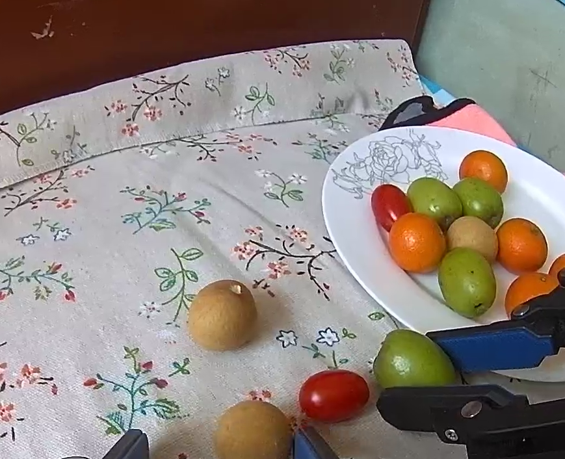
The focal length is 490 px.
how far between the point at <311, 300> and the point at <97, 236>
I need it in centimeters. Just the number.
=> 11.2
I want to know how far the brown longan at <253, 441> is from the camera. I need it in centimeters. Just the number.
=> 14.4
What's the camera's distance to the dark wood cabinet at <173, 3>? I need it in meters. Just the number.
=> 0.315
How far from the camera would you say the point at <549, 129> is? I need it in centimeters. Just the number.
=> 41.2
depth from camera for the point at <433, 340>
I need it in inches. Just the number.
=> 7.4
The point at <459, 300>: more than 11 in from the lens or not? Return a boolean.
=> False
